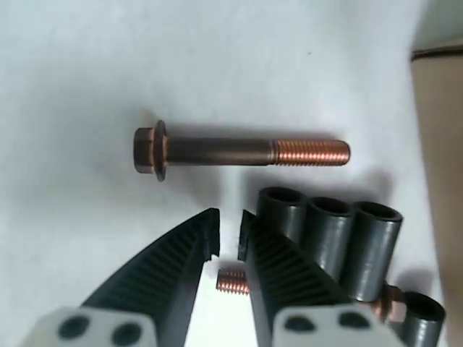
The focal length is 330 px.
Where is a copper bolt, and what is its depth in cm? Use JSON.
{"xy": [232, 281], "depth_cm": 15.6}
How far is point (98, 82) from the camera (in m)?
0.137
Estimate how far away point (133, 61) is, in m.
0.135
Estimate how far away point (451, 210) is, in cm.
14.3
